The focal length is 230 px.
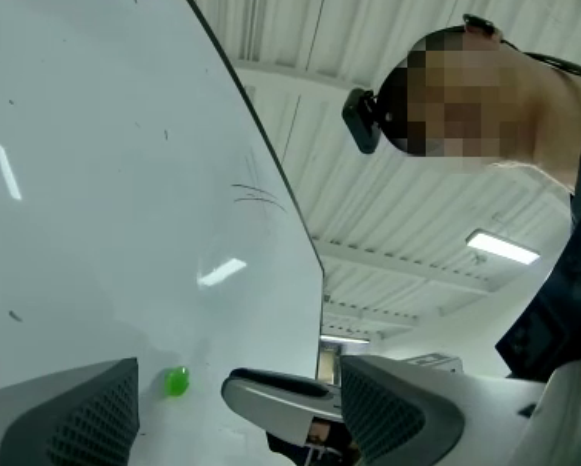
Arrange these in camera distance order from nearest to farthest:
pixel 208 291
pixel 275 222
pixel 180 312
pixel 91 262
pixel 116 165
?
pixel 91 262 → pixel 116 165 → pixel 180 312 → pixel 208 291 → pixel 275 222

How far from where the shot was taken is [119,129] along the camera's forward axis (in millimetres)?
155

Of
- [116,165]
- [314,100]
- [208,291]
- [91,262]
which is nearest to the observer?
[91,262]

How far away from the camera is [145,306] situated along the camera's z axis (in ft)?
0.532

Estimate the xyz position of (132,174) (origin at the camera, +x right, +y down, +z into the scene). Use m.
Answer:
(-0.132, -0.052, 0.167)

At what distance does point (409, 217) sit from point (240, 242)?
2.452m

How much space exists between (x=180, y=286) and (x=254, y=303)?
16.7 cm

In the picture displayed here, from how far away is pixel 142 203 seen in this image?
0.570 feet

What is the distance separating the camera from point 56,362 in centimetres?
8.5

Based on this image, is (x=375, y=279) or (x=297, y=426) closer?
(x=297, y=426)

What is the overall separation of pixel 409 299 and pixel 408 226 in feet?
6.309

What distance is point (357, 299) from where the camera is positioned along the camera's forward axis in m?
4.027

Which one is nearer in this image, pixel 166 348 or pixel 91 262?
pixel 91 262

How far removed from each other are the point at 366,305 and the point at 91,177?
4574 millimetres

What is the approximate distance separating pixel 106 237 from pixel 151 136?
4.41 inches

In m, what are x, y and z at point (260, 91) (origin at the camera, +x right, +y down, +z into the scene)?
(-0.179, -0.990, 1.484)

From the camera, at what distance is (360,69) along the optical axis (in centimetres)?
136.7

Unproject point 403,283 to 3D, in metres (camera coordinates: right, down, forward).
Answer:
(1.715, 0.739, 3.374)

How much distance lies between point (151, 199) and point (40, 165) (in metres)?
0.097

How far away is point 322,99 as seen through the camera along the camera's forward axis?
1.398m

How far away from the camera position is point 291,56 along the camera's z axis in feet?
4.305

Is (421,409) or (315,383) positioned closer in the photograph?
(421,409)

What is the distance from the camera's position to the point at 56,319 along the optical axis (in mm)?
92
